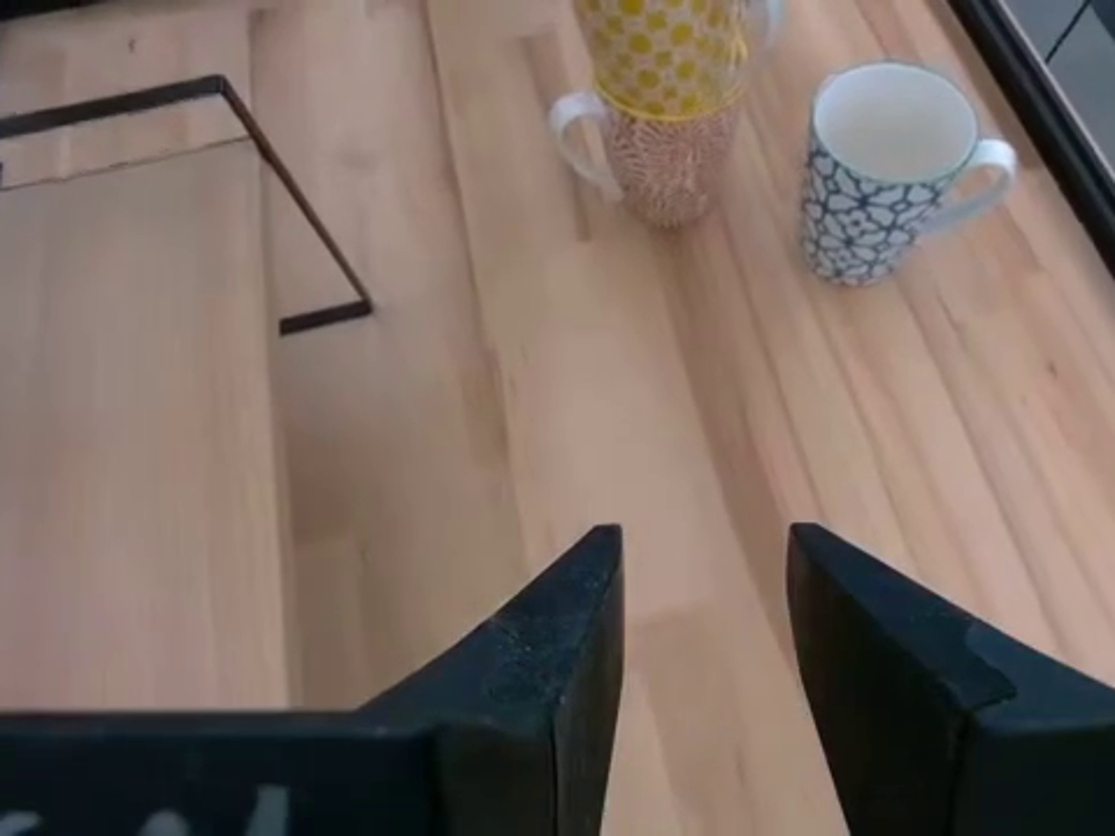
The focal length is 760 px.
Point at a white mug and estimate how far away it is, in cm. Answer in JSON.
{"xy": [893, 135], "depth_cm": 41.1}
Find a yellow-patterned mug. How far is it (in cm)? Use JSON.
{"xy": [677, 47], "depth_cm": 36.1}
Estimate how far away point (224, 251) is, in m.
0.317
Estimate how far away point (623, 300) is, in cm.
47.6
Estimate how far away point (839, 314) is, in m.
0.469
